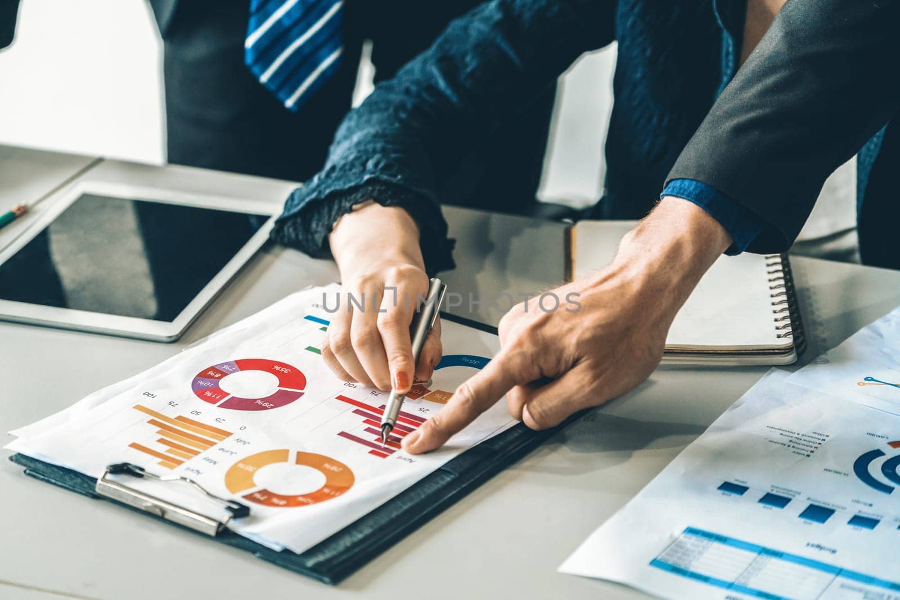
**How much length does the clipboard metal clip located at [166, 505] have, in cm? Answer in a sentence.**
Measured end to end, the clipboard metal clip located at [166, 505] is approximately 8.6 cm.

**Please identify which of the spiral notebook located at [716, 303] and the financial document located at [266, 427] is nearest the camera. Answer in a sentence.**
Looking at the spiral notebook located at [716, 303] and the financial document located at [266, 427], what sits nearer the lens is the financial document.

**How much distance separates the camera from the blue shirt cuff located at [719, 211], in cm? Answer in a sentence.**
The photo places the blue shirt cuff located at [719, 211] at a depth of 80.6 cm.

